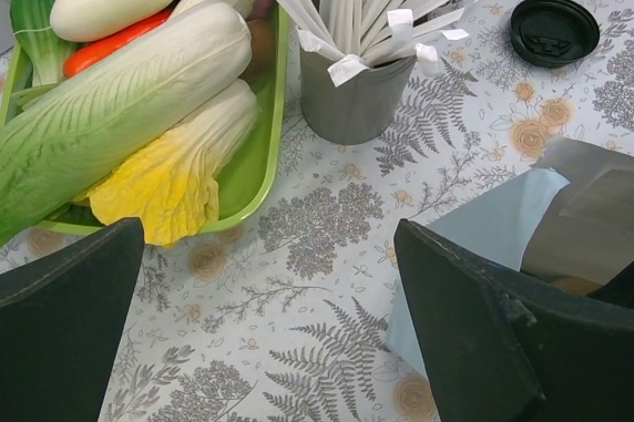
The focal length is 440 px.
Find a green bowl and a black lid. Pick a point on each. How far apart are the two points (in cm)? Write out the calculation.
Green bowl: at (245, 178), depth ≈ 46.6 cm
Black lid: at (553, 31), depth ≈ 48.4 cm
Difference in the image plane ≈ 38.3 cm
Depth difference = 48.4 - 46.6 = 1.8 cm
Straight-line distance = √(difference in the image plane² + depth difference²) = √(38.3² + 1.8²) = 38.3 cm
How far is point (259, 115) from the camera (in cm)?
47.5
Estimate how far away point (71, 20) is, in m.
0.390
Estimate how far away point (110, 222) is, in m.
0.327
